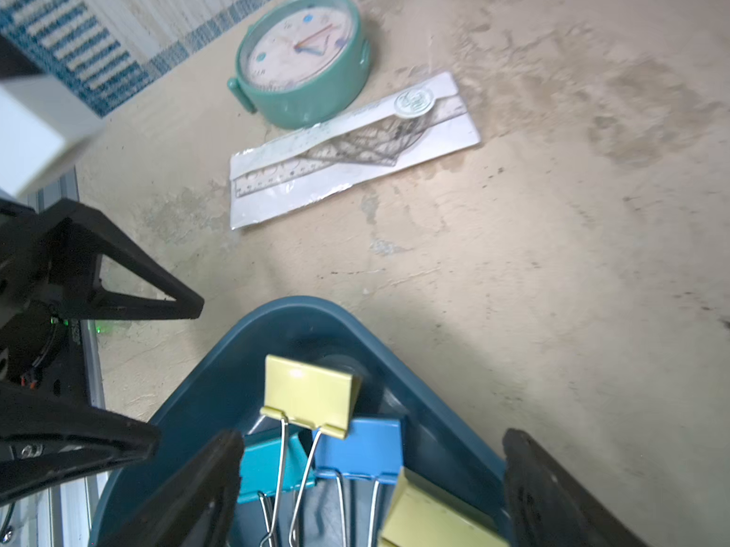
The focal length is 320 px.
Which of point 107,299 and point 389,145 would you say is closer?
point 107,299

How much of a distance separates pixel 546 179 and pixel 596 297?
0.082 m

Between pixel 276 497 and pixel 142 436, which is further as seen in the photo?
pixel 276 497

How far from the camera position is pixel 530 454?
0.267ft

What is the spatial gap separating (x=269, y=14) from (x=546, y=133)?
0.277 meters

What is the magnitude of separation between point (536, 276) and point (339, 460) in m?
0.158

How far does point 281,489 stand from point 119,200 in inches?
12.51

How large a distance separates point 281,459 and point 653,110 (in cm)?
32.2

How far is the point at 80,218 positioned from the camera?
0.556 ft

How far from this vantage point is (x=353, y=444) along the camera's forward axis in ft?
0.573

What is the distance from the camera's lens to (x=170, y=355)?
0.830 feet

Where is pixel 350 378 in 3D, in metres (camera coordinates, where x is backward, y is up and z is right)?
(-0.161, -0.049, -0.007)

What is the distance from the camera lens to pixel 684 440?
15.4cm

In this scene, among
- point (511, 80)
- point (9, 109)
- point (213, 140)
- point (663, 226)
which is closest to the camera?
point (9, 109)

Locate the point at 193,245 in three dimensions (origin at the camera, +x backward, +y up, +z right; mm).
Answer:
(-285, 23, -152)

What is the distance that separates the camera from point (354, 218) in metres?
0.250

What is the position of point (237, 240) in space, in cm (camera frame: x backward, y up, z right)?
(-27.3, 2.6, -10.8)

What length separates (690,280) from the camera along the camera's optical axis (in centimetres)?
17.6

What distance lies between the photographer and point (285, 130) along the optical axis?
30.4 centimetres

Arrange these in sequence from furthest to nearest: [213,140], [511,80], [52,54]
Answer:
[52,54], [213,140], [511,80]

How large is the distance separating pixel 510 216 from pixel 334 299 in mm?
135

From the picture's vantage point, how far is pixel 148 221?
0.311 m

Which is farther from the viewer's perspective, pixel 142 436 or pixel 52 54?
pixel 52 54
